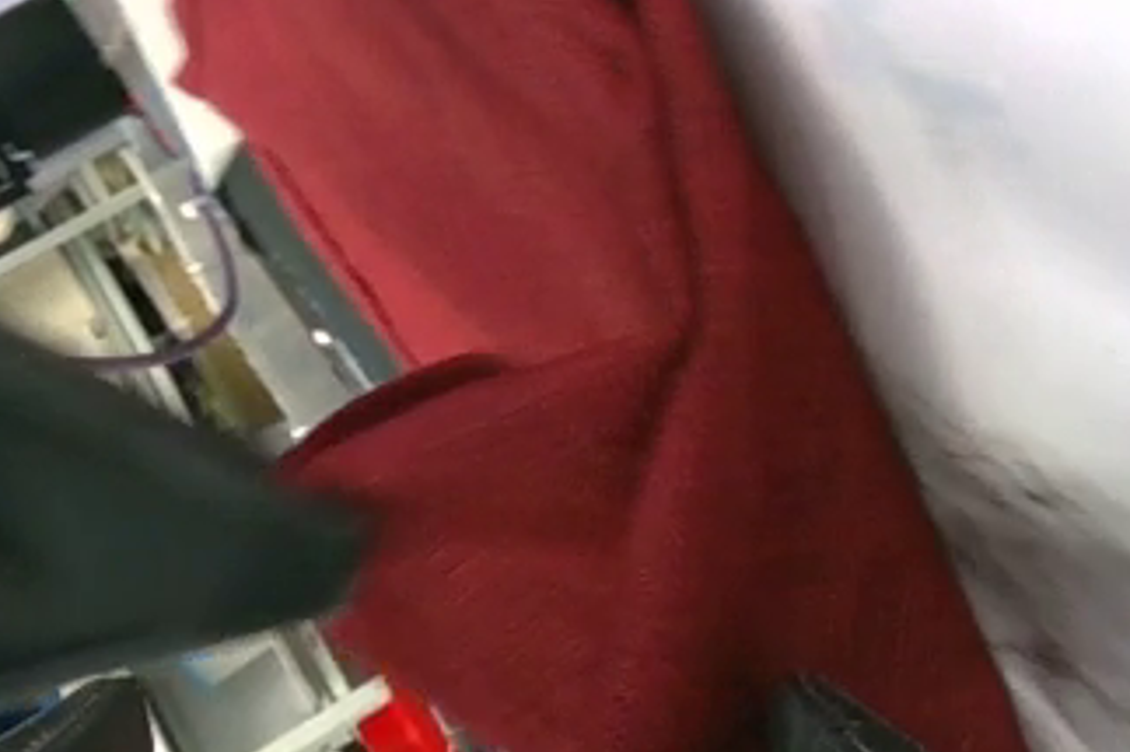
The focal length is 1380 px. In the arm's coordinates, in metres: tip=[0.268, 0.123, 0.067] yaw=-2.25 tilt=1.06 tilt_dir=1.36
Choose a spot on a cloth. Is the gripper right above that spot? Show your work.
Cloth: at (634, 484)
Spot straight below the gripper: (569, 637)
Gap right in the picture ≈ -0.009 m, ignoring height (the point only appears right of the landing spot because of the viewpoint)
Gap up in the picture ≈ 0.005 m
Picture right, in the arm's axes = (cos(yaw), sin(yaw)) = (cos(-2.25), sin(-2.25)) = (-0.628, -0.778)
Picture up, in the arm's axes = (-sin(yaw), cos(yaw)) = (0.778, -0.628)
Move = gap right × picture right + gap up × picture up = -0.009 × (-0.628, -0.778) + 0.005 × (0.778, -0.628) = (0.010, 0.004) m
New position = tip + move = (0.268, 0.123) + (0.010, 0.004) = (0.278, 0.127) m
Distance to move = √(0.010² + 0.004²) = 0.011 m
Lined up (within 0.02 m)? 0.011 < 0.02, so yes
